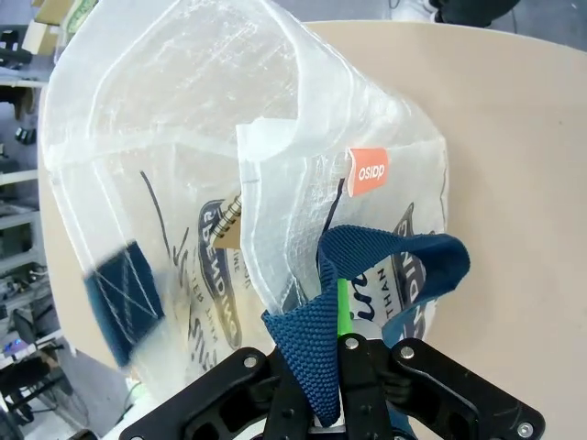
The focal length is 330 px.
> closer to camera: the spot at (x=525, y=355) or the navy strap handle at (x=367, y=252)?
the navy strap handle at (x=367, y=252)
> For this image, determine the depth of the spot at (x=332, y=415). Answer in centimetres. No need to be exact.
8 centimetres
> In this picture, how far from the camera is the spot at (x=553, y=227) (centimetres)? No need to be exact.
31 centimetres
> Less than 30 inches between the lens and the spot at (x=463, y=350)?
yes
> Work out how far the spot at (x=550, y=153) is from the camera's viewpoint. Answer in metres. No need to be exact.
0.29 metres
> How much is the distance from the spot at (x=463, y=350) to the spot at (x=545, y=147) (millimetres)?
267 millimetres
